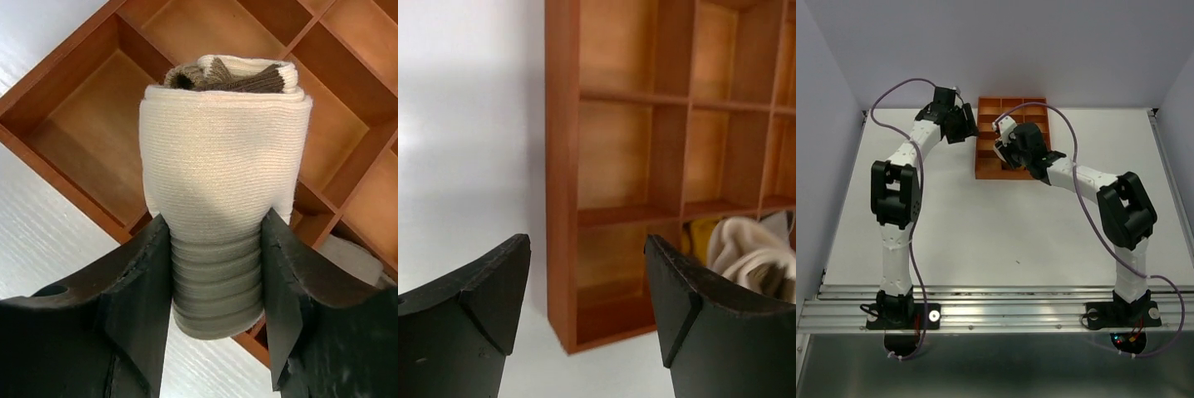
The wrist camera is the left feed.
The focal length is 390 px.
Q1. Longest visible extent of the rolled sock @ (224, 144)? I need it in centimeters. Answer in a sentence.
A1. The object referred to as the rolled sock @ (224, 144) is roughly 9.3 cm long.

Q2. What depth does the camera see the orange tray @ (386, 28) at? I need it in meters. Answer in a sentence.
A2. Along the camera's viewing axis, the orange tray @ (386, 28) is 0.303 m out.

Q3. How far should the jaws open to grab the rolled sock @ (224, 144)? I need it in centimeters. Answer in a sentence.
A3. Side to side, the width of the rolled sock @ (224, 144) is about 5.1 cm.

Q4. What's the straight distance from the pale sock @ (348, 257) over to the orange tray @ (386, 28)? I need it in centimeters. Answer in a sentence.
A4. The direct distance between the pale sock @ (348, 257) and the orange tray @ (386, 28) works out to 18.8 cm.

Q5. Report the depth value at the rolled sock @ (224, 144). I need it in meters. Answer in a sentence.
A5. Measured from the camera, the rolled sock @ (224, 144) is 0.114 m away.

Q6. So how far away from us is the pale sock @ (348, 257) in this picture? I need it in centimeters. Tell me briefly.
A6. The pale sock @ (348, 257) is at a depth of 22.5 cm.

